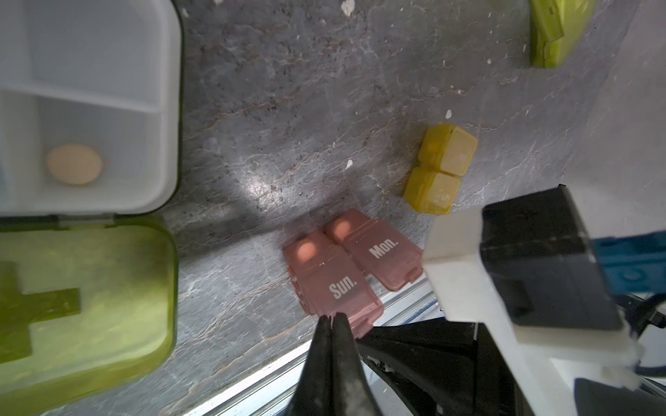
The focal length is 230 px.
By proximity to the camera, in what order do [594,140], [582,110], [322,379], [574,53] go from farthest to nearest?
[594,140], [582,110], [574,53], [322,379]

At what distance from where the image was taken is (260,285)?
0.133m

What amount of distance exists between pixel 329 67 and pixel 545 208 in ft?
0.327

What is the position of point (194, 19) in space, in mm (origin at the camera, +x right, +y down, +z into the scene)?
(-47, -57, 79)

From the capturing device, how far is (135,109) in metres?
0.077

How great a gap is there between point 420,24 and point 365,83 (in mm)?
48

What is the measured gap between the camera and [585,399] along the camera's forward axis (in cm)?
8.6

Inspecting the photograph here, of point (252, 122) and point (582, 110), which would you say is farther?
point (582, 110)

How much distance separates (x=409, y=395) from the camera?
14.2cm

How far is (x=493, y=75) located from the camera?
0.195 metres

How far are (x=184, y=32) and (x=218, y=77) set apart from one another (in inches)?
0.60

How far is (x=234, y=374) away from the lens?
0.146 metres

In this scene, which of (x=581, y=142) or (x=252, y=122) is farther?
(x=581, y=142)

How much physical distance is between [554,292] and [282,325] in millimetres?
143

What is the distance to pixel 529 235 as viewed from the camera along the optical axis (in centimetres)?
6.6

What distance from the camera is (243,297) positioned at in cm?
13.0

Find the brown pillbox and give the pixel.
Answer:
[346, 267]

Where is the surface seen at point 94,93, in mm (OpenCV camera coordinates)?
(-71, -29, 70)
